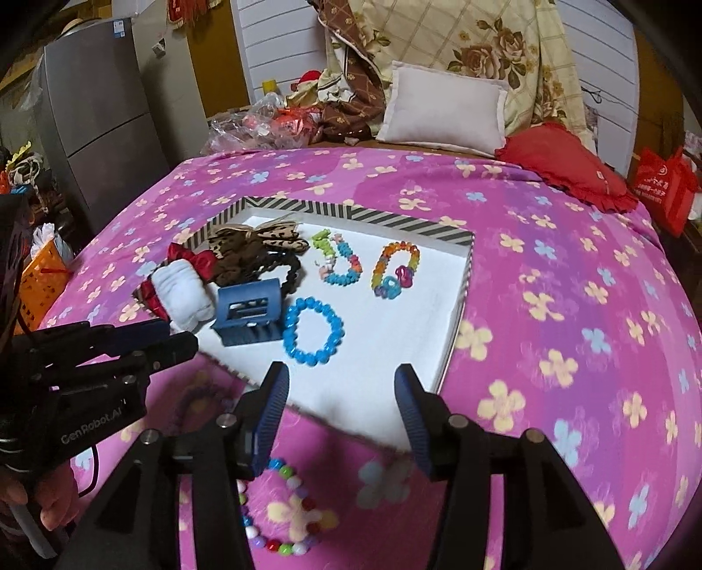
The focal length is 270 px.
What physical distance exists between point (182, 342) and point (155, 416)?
11.5cm

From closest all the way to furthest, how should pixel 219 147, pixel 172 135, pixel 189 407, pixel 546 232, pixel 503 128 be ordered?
pixel 189 407 → pixel 546 232 → pixel 503 128 → pixel 219 147 → pixel 172 135

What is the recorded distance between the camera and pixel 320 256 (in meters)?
0.30

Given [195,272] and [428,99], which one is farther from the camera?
[428,99]

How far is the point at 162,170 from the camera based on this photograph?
1.14 m

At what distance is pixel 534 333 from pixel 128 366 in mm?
302

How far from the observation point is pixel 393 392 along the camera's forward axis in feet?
0.62

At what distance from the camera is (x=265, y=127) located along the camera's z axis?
0.81 metres

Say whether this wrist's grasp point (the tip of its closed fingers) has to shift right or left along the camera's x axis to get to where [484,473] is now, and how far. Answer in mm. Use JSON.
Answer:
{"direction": "right", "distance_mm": 37}

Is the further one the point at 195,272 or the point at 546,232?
the point at 546,232

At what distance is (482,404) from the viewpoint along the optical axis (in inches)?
6.66

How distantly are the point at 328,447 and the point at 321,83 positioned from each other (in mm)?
1077

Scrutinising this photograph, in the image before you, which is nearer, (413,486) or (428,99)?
(413,486)

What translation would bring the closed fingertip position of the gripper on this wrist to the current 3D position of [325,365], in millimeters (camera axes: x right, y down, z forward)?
(-11, 15, 82)

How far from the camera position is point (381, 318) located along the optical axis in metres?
0.23

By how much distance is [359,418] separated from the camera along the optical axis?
178 mm

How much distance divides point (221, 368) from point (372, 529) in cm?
17.8

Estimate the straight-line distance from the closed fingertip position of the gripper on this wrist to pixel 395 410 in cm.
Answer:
7.6

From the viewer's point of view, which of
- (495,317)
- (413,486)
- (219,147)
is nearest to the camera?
(413,486)

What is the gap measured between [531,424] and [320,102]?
3.405ft

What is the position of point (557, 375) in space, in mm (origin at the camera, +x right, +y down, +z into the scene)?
(190, 65, 168)

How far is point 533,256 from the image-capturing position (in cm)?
26.9

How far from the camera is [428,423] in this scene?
7.8cm

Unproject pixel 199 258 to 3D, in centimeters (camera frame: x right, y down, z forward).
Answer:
(-17.3, -5.3, 30.1)

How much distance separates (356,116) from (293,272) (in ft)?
2.37

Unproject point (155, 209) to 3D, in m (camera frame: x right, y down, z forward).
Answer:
(-0.469, -0.233, 0.546)

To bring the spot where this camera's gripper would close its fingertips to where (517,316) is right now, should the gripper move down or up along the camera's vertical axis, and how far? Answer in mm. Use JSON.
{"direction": "up", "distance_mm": 21}
